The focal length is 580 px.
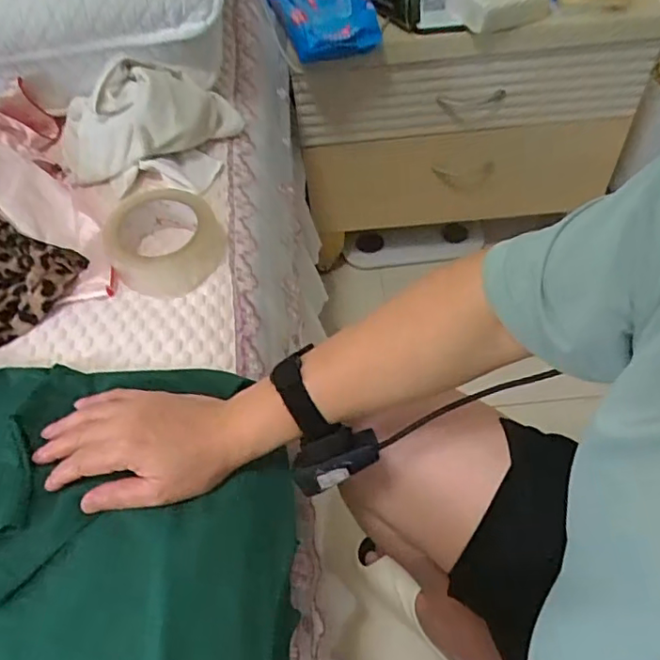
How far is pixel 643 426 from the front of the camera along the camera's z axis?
10.11 inches

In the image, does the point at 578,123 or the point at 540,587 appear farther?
the point at 578,123

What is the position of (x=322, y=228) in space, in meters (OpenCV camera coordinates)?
(-0.013, -0.184, 1.057)

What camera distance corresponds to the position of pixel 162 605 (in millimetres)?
413

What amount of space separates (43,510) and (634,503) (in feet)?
1.313

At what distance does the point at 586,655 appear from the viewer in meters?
0.311

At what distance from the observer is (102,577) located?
41.8 centimetres

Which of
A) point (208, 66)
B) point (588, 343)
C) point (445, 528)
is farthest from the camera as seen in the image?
point (208, 66)

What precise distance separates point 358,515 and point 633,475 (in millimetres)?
375

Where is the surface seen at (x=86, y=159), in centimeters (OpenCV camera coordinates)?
(-27.0, -19.0, 64.6)

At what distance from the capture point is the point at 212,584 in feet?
1.394

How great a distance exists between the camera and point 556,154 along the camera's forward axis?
935mm

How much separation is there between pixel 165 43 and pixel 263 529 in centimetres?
52.8

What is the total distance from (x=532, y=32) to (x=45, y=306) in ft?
2.201

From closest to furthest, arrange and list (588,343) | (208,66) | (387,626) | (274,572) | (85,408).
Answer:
(588,343) → (274,572) → (85,408) → (208,66) → (387,626)

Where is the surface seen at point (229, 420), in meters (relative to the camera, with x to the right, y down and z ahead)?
(-0.076, 0.069, 0.443)

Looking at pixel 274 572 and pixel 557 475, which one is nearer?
pixel 274 572

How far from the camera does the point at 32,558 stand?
421 mm

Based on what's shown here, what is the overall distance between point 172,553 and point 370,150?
687 mm

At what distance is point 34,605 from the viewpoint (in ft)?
1.329

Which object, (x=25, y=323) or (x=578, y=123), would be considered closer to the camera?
(x=25, y=323)

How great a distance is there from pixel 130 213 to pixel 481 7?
19.48 inches

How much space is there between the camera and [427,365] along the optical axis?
1.387 feet
